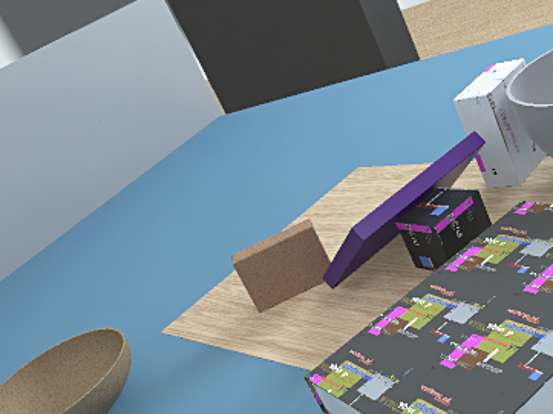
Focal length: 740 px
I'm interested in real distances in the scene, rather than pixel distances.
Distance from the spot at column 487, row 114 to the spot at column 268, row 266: 20.4 cm
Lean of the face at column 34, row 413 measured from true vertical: 55 degrees
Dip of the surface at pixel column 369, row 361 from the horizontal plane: 0 degrees
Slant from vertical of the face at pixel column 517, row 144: 0 degrees
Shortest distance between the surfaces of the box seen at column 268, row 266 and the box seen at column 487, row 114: 14.1 cm
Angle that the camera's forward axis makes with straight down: 71 degrees
